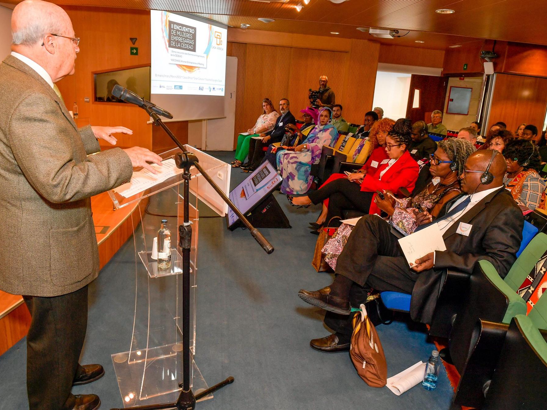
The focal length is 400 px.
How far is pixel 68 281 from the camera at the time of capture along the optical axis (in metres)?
1.51

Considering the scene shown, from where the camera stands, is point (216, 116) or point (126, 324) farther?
point (216, 116)

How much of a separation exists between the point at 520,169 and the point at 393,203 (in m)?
1.52

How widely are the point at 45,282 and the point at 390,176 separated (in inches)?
115

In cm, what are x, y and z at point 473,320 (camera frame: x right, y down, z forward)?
(92, 53, 185)

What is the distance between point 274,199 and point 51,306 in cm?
308

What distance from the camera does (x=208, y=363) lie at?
224 centimetres

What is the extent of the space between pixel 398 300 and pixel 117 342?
1.65 metres

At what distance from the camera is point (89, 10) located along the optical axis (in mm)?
7154

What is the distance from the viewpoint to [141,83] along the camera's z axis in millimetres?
7794

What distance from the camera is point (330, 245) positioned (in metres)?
2.93

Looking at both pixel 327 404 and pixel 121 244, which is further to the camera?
pixel 121 244

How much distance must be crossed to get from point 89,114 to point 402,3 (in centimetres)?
575

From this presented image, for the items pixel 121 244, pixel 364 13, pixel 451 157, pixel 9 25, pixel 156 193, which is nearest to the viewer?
pixel 156 193

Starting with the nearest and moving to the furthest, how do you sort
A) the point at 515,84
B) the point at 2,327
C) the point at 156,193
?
the point at 156,193 < the point at 2,327 < the point at 515,84

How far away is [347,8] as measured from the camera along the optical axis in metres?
5.76

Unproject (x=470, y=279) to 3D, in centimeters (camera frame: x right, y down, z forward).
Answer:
(100, 38, 203)

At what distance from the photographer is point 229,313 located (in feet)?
9.18

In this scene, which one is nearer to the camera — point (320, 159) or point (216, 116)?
point (320, 159)

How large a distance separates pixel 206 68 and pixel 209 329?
21.5ft

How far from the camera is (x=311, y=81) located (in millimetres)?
10244

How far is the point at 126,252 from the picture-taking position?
3.72 m

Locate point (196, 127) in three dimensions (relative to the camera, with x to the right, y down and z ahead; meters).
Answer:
(-1.86, -1.89, 9.75)
